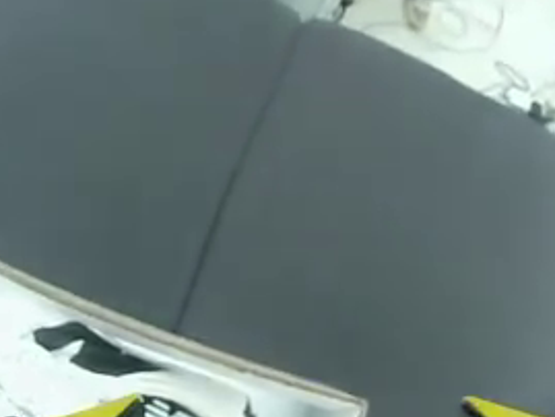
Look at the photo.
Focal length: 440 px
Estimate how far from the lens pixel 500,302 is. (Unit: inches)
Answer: 16.5 in
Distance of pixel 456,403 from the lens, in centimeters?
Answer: 38.0 cm
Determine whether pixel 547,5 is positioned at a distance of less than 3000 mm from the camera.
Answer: yes
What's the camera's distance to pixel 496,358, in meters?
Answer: 0.401 m
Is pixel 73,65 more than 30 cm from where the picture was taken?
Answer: yes
